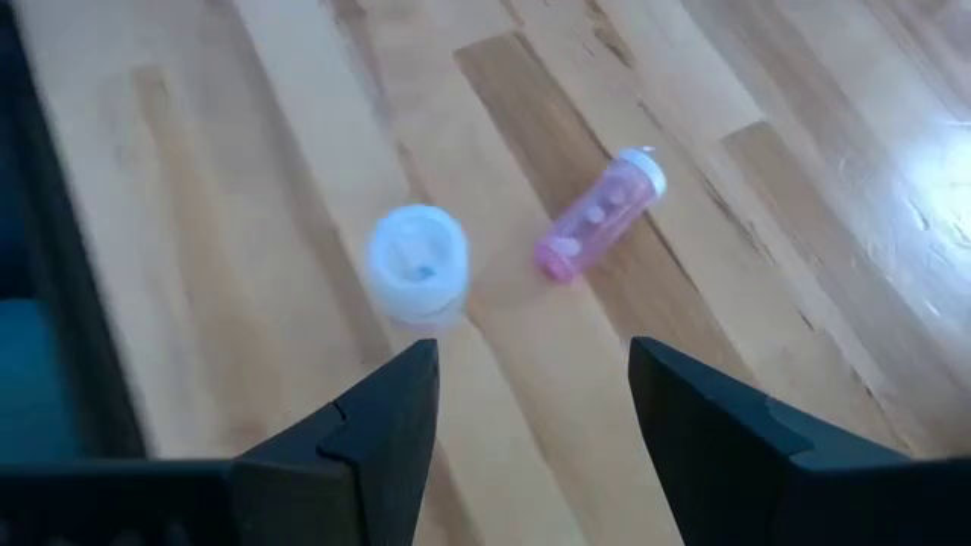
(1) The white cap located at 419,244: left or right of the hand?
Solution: left
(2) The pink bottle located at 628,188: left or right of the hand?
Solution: right
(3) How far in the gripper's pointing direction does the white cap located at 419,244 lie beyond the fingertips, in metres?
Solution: 0.055 metres
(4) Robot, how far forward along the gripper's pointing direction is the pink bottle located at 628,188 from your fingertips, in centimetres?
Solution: 10.9 centimetres
